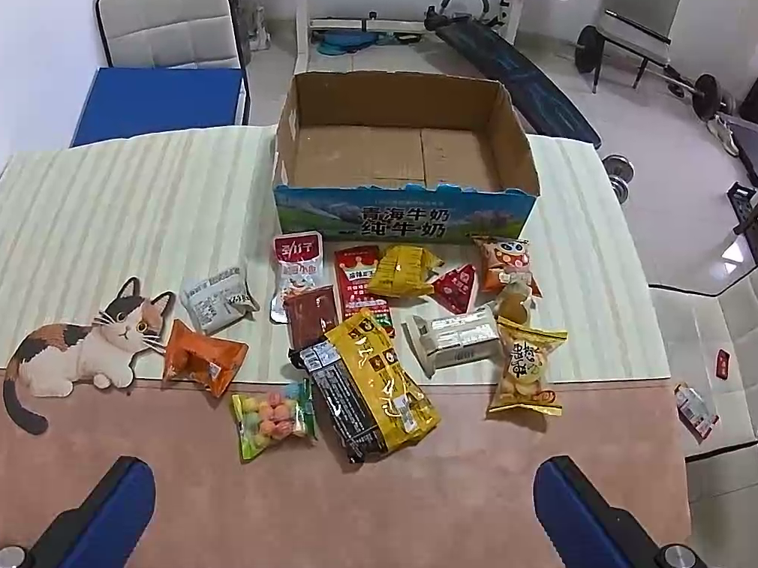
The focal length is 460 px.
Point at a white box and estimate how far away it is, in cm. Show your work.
Position in the image: (457, 341)
Edge pixels: (412, 351), (496, 326)
Size in the image = √((496 − 412)² + (351 − 326)²) = 88 px
True size ≈ 10.9 cm
Distance from the camera = focal length × true size ÷ size in the image = 460 × 10.9 ÷ 88 = 57.0 cm
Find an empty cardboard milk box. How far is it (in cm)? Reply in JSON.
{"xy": [399, 145], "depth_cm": 69.5}
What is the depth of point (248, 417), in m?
0.51
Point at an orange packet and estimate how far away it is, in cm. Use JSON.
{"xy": [204, 359], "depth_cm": 52.1}
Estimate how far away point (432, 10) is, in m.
1.85
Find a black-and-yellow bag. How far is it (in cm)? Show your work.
Position in the image: (373, 396)
Edge pixels: (328, 331), (402, 448)
Size in the image = √((402 − 328)² + (448 − 331)²) = 138 px
True size ≈ 16.1 cm
Distance from the camera = focal length × true size ÷ size in the image = 460 × 16.1 ÷ 138 = 53.7 cm
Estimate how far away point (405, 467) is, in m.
0.50
